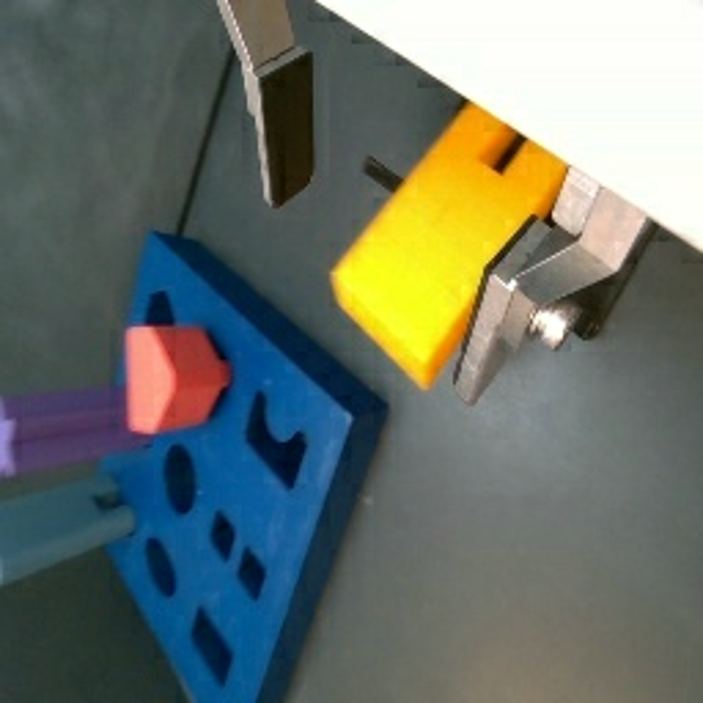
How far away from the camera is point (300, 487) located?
277 mm

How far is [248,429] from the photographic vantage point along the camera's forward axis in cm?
30.6

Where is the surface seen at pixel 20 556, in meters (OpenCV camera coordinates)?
(-0.233, 0.109, 0.308)

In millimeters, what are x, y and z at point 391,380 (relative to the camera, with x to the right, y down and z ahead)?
(33, 13, 296)

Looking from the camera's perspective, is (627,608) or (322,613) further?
(322,613)

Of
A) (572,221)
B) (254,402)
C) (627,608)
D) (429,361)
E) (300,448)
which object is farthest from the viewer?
(300,448)

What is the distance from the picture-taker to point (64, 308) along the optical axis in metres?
0.412

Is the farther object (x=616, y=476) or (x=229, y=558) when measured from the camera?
(x=229, y=558)

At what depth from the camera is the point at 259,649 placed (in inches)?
11.83

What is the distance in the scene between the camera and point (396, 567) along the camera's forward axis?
29.7 cm

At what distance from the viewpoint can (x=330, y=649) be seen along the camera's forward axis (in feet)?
1.077

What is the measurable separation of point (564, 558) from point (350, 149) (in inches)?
9.50

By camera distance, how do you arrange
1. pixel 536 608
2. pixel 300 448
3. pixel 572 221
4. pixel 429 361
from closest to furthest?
pixel 572 221 < pixel 429 361 < pixel 536 608 < pixel 300 448

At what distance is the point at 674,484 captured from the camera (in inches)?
8.38

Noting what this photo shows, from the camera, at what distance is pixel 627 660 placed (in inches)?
8.84

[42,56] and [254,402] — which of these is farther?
[42,56]

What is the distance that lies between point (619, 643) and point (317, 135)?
12.16 inches

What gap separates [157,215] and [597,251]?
38.9cm

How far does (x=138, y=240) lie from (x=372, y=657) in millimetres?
338

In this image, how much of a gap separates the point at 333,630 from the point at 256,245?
0.238m

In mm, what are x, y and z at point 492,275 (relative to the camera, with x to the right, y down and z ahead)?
(37, -15, 107)

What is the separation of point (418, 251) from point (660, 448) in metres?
0.150

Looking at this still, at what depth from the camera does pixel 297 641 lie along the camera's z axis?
327 mm
